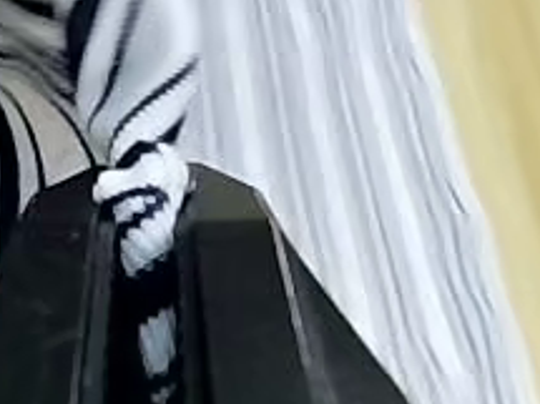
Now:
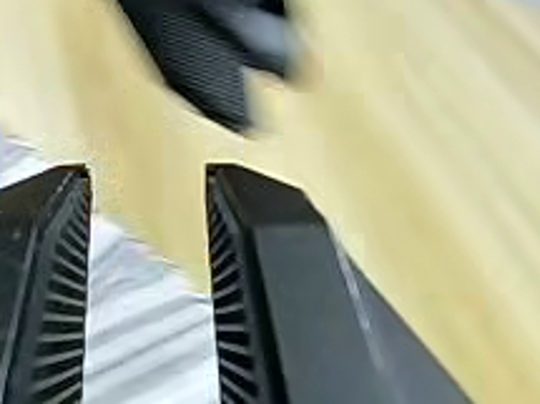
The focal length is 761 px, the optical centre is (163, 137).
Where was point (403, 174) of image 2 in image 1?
out of view
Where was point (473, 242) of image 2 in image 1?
out of view
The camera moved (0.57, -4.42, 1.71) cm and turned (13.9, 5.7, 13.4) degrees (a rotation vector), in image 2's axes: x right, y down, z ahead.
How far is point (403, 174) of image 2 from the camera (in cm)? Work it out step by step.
In image 1: out of view, so can't triangulate
Depth by eye ~ 44.4 cm
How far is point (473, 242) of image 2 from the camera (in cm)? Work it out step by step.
In image 1: out of view, so can't triangulate
Depth by eye ~ 41.9 cm
